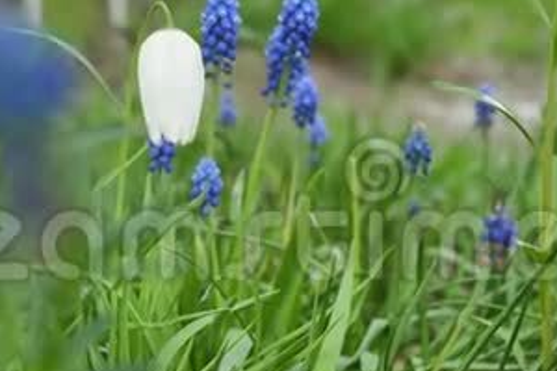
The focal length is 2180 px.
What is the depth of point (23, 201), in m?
0.500
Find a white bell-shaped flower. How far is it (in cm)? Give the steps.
Location: (171, 86)
Edges: (169, 28), (173, 143)
Apparent span = sqrt((173 - 169)^2 + (143 - 28)^2) = 115 px
True span ≈ 3.9 cm
Depth = focal length * true span / apparent span = 2180 * 3.9 / 115 = 73.9 cm
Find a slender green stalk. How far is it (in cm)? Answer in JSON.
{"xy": [546, 199], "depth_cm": 74.9}
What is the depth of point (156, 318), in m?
0.750
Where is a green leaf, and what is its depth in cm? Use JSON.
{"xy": [331, 340], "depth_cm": 72.6}
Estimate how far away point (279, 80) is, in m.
0.840
